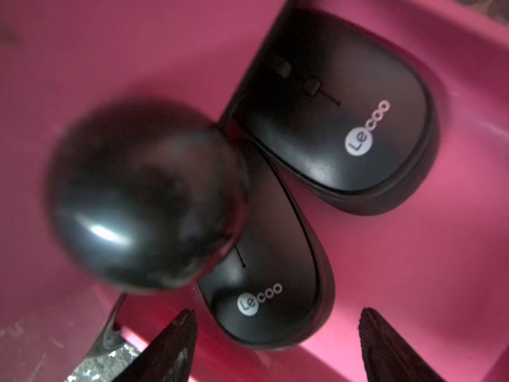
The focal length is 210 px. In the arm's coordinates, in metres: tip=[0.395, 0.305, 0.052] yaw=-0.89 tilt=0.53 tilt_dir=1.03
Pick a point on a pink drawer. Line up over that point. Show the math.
Pink drawer: pixel (469, 231)
Where the gripper would land: (288, 287)
Gap right in the picture: about 0.094 m
Gap up in the picture: about 0.035 m
Picture right, in the arm's axes = (cos(yaw), sin(yaw)) = (cos(-0.89), sin(-0.89)) = (0.629, -0.777)
Picture up, in the arm's axes = (-sin(yaw), cos(yaw)) = (0.777, 0.629)
Move = gap right * picture right + gap up * picture up = 0.094 * (0.629, -0.777) + 0.035 * (0.777, 0.629) = (0.086, -0.051) m
Target = tip + move = (0.395, 0.305) + (0.086, -0.051) = (0.481, 0.254) m
Length of the move = sqrt(0.086^2 + (-0.051)^2) = 0.100 m
Lined up before the move (within 0.02 m)? 0.100 >= 0.02, so no
